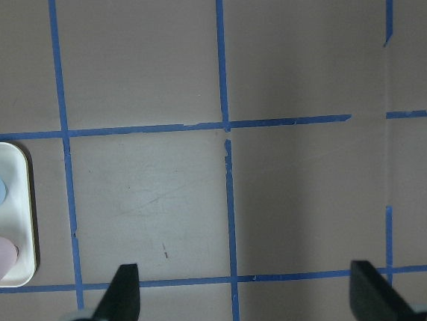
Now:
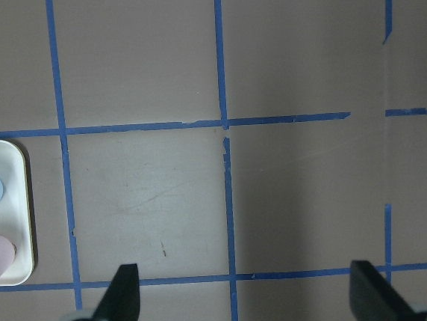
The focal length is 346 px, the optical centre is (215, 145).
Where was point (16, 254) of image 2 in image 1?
[18, 256]
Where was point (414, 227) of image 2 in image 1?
[415, 229]
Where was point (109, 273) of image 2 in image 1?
[111, 274]
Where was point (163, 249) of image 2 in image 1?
[165, 251]
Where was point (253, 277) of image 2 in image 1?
[254, 279]
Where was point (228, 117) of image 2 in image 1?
[230, 119]
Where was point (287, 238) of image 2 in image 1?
[289, 240]
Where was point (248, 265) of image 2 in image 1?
[249, 267]
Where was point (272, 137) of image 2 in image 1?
[274, 139]
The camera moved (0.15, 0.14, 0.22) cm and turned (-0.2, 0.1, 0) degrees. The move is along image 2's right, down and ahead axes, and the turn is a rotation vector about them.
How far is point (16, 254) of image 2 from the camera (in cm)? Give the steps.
Match in image 1: (18, 256)
Lens distortion: small
With the camera's turn undone = (18, 256) rotated by (0.2, -0.1, 0) degrees = (17, 255)
Parallax in x = 17 - 16 = 1 px, too small to triangulate
Estimated depth ≈ 52.6 cm
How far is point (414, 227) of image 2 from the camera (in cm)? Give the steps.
Match in image 1: (415, 229)
Lens distortion: small
With the camera's turn undone = (415, 229) rotated by (0.2, -0.1, 0) degrees = (414, 228)
Parallax in y = 228 - 227 = 1 px, too small to triangulate
Estimated depth ≈ 52.9 cm
